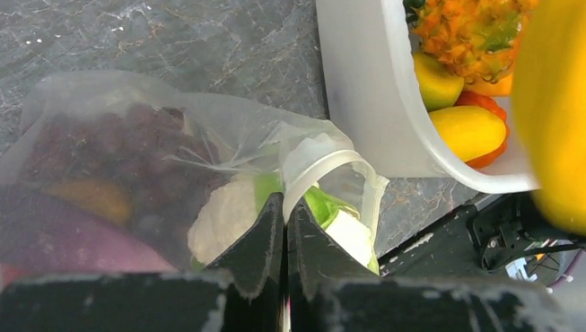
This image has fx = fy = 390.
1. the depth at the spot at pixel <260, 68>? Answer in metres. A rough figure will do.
Somewhere near 0.37 m.
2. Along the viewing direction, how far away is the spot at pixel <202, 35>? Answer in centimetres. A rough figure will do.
It's 35 cm away.
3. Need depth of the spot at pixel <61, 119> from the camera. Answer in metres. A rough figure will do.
About 0.30 m.
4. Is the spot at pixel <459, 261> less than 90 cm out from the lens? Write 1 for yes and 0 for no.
1
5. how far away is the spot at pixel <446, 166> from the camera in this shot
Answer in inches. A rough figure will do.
That's 10 in.
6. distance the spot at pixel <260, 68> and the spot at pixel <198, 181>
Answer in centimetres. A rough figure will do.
approx 12 cm
